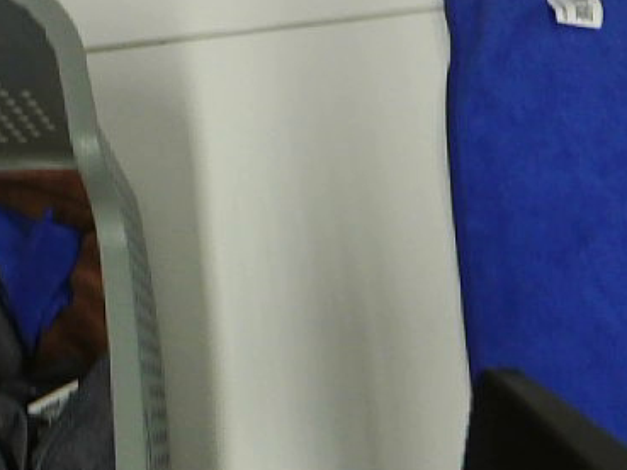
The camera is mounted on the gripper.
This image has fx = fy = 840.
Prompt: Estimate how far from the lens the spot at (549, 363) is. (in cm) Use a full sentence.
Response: In this image, the depth of the spot at (549, 363) is roughly 45.1 cm.

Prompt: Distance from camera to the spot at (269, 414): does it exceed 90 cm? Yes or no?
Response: no

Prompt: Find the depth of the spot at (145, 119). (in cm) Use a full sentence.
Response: From the lens, the spot at (145, 119) is about 47.5 cm away.

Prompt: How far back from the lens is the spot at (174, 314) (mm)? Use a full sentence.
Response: The spot at (174, 314) has a depth from the camera of 449 mm.

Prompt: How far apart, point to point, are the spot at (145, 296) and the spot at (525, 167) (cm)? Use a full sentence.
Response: The direct distance between the spot at (145, 296) and the spot at (525, 167) works out to 22.8 cm.

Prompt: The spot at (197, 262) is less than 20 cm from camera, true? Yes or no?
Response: no

